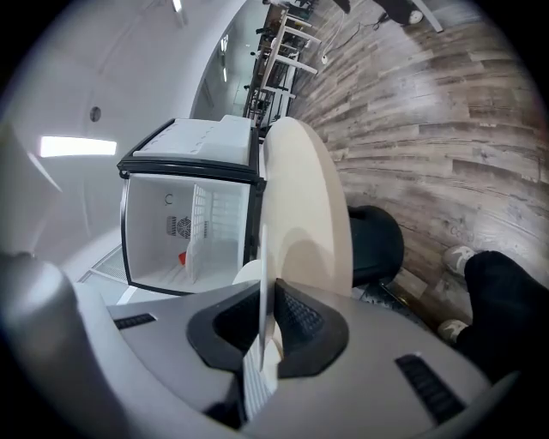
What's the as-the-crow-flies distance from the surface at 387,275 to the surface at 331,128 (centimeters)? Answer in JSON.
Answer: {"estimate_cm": 141.0}
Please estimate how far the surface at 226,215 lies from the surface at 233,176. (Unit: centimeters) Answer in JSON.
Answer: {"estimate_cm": 27.5}
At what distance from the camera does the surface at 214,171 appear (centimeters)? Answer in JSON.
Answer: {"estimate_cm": 33.2}
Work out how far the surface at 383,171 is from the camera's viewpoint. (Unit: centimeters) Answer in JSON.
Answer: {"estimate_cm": 65.4}
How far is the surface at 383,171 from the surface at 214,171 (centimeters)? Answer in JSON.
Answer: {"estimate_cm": 94.3}
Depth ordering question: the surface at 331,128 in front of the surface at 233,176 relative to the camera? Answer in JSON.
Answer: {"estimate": false}
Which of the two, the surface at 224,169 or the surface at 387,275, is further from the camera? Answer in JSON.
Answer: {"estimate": "surface at 387,275"}
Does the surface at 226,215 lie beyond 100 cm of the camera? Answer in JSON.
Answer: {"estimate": false}
